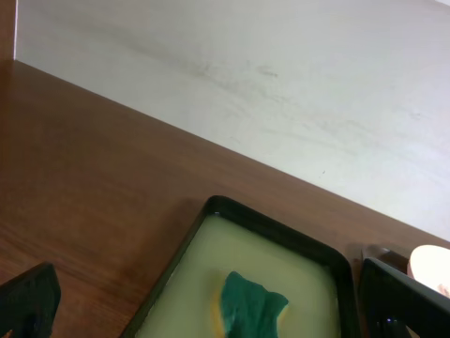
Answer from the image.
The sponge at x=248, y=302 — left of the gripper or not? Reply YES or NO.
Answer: NO.
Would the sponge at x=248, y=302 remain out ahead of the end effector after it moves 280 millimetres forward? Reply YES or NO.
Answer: NO.
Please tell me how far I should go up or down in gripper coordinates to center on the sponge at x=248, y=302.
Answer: Down 179 millimetres.
